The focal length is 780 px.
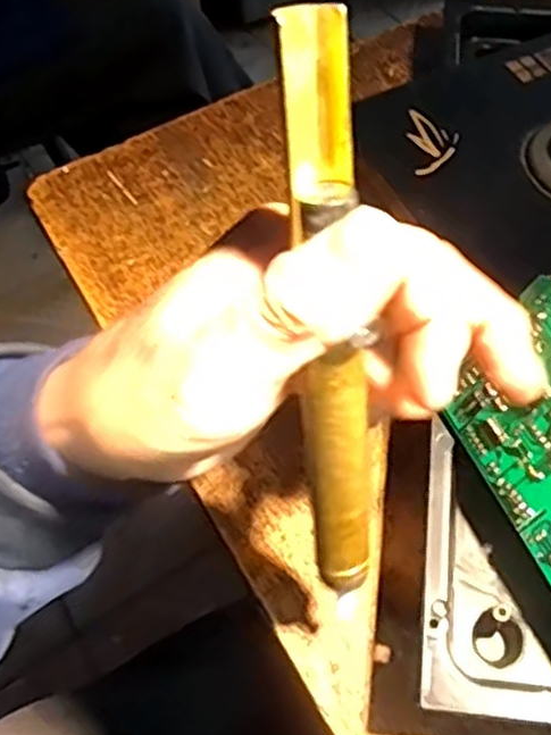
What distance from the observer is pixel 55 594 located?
0.964 feet

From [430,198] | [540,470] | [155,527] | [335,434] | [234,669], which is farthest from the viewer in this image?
[155,527]

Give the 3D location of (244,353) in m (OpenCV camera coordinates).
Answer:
(-0.007, -0.004, 0.193)

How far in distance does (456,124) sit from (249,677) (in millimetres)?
372

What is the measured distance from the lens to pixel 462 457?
295 mm

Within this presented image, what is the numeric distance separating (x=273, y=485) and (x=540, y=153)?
0.184 m

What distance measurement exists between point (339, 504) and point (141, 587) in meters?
0.870

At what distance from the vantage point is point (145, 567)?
1.050 metres

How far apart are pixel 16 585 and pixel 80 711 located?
12.00 inches

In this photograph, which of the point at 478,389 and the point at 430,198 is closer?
the point at 478,389

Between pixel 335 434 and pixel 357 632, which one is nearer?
pixel 335 434

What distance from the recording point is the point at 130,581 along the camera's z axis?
3.440 feet

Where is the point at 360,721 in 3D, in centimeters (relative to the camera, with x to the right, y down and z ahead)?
(3.0, 12.1, 27.9)

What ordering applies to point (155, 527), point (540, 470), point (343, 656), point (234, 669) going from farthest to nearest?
point (155, 527)
point (234, 669)
point (343, 656)
point (540, 470)

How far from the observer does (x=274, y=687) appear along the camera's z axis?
0.527m

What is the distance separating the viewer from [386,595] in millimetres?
298

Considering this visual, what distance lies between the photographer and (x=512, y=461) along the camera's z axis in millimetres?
271

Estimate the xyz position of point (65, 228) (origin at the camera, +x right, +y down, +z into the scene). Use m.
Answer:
(-0.101, -0.068, 0.383)

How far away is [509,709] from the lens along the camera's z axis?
0.815ft

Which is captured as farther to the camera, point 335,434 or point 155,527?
point 155,527

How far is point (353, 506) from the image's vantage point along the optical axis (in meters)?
0.241

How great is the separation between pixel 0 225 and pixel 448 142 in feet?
3.849
